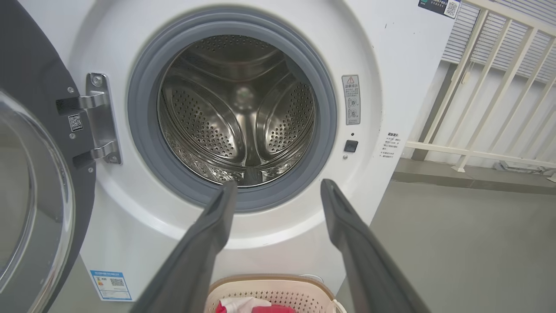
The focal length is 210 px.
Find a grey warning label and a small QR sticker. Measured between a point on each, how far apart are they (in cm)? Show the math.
Grey warning label: pixel (350, 99), depth ≈ 34.5 cm
Small QR sticker: pixel (74, 123), depth ≈ 26.0 cm
Offset in the image plane ≈ 38.0 cm
Depth offset = 34.5 - 26.0 = 8.5 cm
Total distance = sqrt(offset in the image plane^2 + depth offset^2) = sqrt(38.0^2 + 8.5^2) = 38.9 cm
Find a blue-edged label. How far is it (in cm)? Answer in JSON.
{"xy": [110, 284], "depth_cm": 46.3}
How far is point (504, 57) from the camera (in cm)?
111.6
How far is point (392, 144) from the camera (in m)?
0.370
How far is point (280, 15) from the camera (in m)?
0.278
